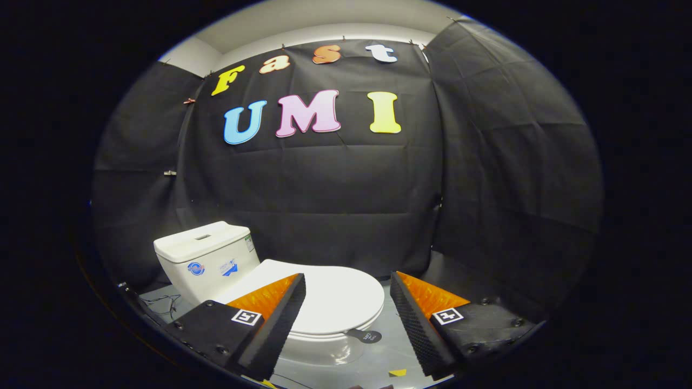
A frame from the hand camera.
- Estimate the camera's range to pixel [399, 129].
- 88.0 centimeters
- depth of pixel [245, 196]
- 94.7 centimeters
- Can you tell how far pixel [354, 149] is from the camera?
- 89.9 centimeters
